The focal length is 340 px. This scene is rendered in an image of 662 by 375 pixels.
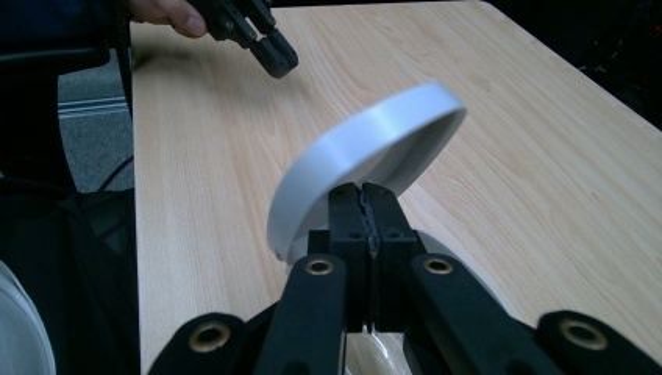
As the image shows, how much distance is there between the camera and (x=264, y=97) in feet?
1.241

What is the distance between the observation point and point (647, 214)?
1.101 feet

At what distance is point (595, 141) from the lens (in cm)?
40.1

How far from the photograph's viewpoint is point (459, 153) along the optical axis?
0.358 m

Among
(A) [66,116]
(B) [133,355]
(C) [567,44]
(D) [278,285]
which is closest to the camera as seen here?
(D) [278,285]

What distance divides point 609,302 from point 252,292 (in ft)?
0.925

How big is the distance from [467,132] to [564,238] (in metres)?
0.145

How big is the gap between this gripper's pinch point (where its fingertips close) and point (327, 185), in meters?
0.022

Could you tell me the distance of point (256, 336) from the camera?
0.062 meters

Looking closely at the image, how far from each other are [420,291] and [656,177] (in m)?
0.462

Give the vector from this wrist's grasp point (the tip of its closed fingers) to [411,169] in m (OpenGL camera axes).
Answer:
(0.034, 0.016, -0.065)

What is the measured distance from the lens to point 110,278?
0.304m

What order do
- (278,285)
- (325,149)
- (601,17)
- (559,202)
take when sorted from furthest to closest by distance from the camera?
1. (601,17)
2. (559,202)
3. (278,285)
4. (325,149)

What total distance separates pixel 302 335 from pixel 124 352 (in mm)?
295

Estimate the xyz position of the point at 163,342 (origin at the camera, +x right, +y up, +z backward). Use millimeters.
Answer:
(-107, -99, -215)

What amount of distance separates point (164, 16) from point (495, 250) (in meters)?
0.369

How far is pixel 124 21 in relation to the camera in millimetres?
342

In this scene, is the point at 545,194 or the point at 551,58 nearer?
the point at 545,194

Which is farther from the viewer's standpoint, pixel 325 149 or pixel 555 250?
pixel 555 250

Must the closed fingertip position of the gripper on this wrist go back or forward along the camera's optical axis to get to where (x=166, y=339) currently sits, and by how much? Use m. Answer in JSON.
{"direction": "forward", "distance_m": 0.104}

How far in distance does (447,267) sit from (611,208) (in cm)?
36.8

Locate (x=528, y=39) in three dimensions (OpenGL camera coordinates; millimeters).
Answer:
(323, 240, -549)

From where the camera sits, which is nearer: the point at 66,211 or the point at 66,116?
the point at 66,211

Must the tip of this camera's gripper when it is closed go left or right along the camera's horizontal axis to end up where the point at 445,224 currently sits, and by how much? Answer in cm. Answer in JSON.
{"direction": "right", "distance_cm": 9.3}

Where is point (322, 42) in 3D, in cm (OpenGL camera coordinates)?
(-1.1, 19.8, -46.5)

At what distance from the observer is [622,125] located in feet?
1.408

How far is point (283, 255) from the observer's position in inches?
5.30
